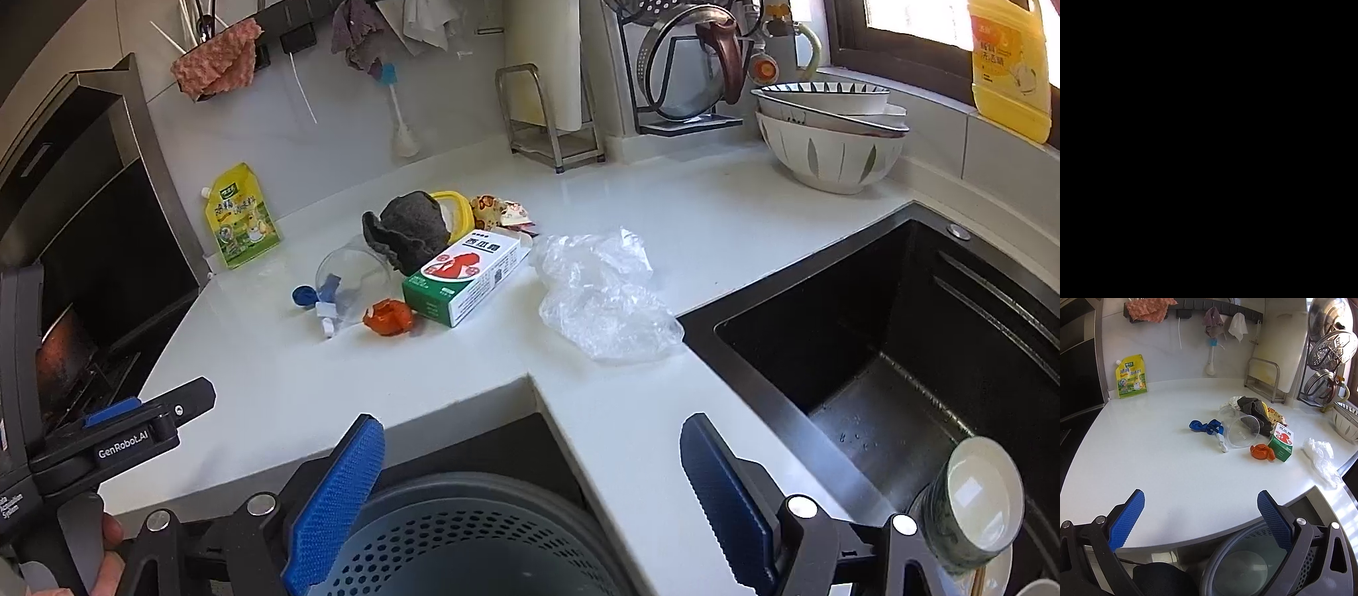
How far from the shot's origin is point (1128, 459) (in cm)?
23.2

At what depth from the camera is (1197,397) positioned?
0.487m

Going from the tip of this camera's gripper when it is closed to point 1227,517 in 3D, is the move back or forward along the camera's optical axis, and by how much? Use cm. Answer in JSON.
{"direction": "forward", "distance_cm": 3.9}

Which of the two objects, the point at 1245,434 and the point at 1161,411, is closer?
the point at 1245,434

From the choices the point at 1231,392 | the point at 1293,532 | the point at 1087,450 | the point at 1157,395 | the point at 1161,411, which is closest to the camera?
the point at 1293,532

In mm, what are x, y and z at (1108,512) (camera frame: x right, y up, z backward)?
(-143, -93, -147)

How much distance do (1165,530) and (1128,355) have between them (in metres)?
0.616

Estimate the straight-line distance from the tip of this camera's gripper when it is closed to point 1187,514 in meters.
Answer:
0.065

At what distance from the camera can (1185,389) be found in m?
0.563

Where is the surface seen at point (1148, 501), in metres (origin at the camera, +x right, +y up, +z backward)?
(-0.085, -0.076, -0.175)

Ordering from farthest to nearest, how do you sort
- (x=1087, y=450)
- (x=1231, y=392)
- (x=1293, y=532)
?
(x=1231, y=392) > (x=1087, y=450) > (x=1293, y=532)

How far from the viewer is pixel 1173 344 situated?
1.506 ft

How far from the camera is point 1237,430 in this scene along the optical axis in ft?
0.944

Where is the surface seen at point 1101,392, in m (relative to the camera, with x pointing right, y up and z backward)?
(-0.419, 0.221, -0.402)

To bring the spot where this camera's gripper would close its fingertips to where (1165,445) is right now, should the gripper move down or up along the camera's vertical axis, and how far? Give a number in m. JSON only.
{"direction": "up", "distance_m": 0.043}

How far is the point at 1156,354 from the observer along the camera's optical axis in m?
0.464

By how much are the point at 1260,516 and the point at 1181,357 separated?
61.8 centimetres

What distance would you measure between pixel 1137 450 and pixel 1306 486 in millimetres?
335

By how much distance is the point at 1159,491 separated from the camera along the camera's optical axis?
190mm

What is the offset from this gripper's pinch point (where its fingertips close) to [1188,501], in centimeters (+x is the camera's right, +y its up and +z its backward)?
(-2.1, -3.6, -5.3)

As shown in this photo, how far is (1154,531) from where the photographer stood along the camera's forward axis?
0.142 metres

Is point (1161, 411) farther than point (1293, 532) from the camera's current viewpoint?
Yes

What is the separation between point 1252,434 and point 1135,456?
235 mm

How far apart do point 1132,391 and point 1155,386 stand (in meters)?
0.108

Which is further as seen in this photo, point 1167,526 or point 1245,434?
point 1245,434

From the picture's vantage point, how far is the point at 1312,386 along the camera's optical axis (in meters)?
0.408

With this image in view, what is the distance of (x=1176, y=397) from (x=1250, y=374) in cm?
39.7
